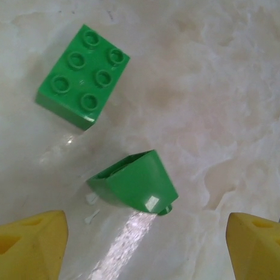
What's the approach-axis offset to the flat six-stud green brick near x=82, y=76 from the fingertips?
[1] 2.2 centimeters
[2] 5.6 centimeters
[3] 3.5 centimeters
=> [2]
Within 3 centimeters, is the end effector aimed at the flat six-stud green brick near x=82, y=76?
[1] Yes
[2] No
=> [2]
